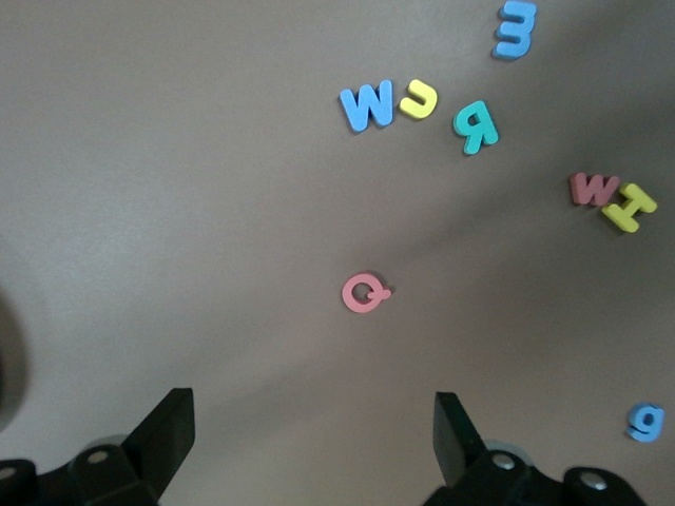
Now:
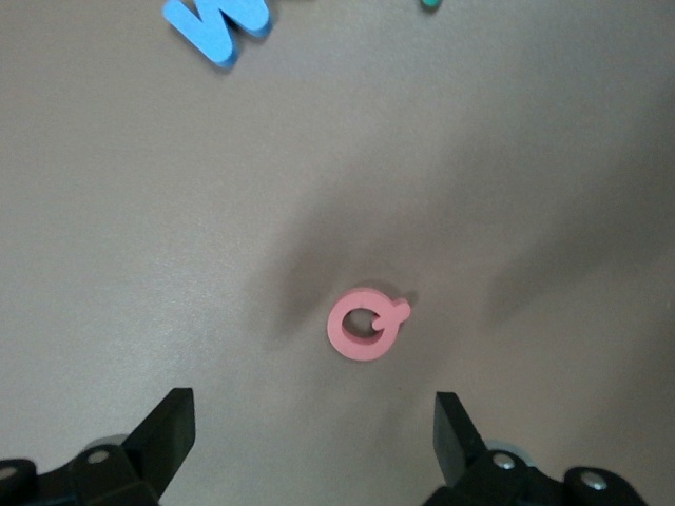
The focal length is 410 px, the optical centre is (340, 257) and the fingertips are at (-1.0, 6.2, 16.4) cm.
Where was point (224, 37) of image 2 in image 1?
[364, 119]
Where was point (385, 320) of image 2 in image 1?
[376, 295]
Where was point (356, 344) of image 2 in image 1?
[355, 302]
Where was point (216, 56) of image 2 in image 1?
[356, 127]
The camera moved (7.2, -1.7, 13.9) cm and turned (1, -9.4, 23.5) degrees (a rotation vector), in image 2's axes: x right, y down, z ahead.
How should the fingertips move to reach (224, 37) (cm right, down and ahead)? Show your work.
Same point in image 1: (364, 119)
Lens distortion: small
Without the rotation = (364, 119) rotated by (-1, 9.4, -23.5) degrees = (374, 113)
Shift in x = 374 − 224 = 150 px
Pixels from centre = 374 − 340 = 34 px
Depth = (focal length × move right − pixels from centre × move ahead) ÷ shift = (410 × 7.2 − 34 × 13.9) ÷ 150 = (2952 − 472.6) ÷ 150 = 2479.4 ÷ 150 = 16.5 cm
Right of the camera = (x − centre x) × depth ÷ focal length = (224 − 340) × 16.5 ÷ 410 = -4.7 cm
Down from the camera = (y − centre y) × depth ÷ focal length = (37 − 257) × 16.5 ÷ 410 = -8.9 cm
Offset = (right, down, depth) − fingertips = (-4.7, -8.9, 16.5) − (-1.0, 6.2, 16.4) = (-3.7, -15.1, 0.1) cm
Between the fingers? no
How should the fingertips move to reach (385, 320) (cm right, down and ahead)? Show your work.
Same point in image 1: (376, 295)
Lens distortion: small
Without the rotation = (376, 295) rotated by (-1, 9.4, -23.5) degrees = (458, 271)
Shift in x = 458 − 385 = 73 px
Pixels from centre = 458 − 340 = 118 px
Depth = (focal length × move right − pixels from centre × move ahead) ÷ shift = (410 × 7.2 − 118 × 13.9) ÷ 73 = (2952 − 1640.2) ÷ 73 = 1311.8 ÷ 73 = 18.0 cm
Right of the camera = (x − centre x) × depth ÷ focal length = (385 − 340) × 18.0 ÷ 410 = 2.0 cm
Down from the camera = (y − centre y) × depth ÷ focal length = (320 − 257) × 18.0 ÷ 410 = 2.8 cm
Offset = (right, down, depth) − fingertips = (2.0, 2.8, 18.0) − (-1.0, 6.2, 16.4) = (3.0, -3.4, 1.6) cm
Between the fingers? no
